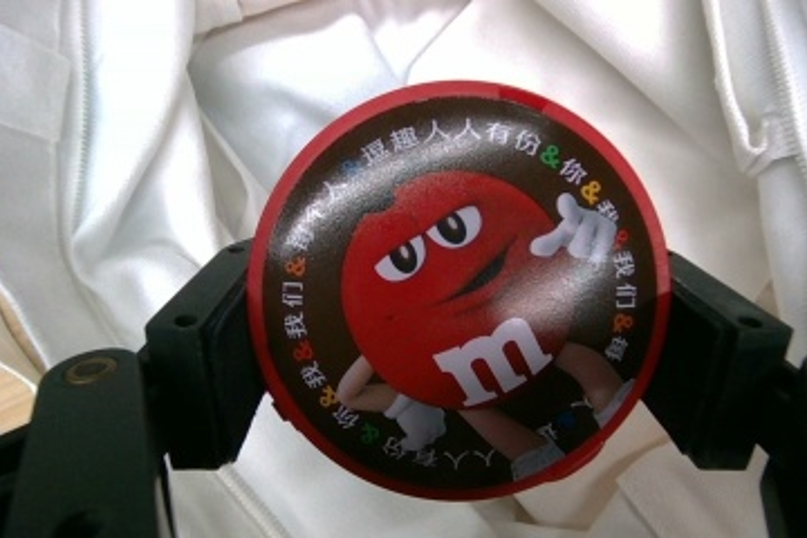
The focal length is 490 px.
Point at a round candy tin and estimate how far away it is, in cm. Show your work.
Pixel: (460, 274)
Edge pixels: (249, 291), (666, 291)
Apparent size = 666 − 249 = 417 px
Physical size ≈ 6.5 cm
Depth = focal length × physical size / apparent size = 490 × 6.5 / 417 = 7.6 cm
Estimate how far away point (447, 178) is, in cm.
7.2
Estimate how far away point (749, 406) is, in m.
0.072
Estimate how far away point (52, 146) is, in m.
0.139
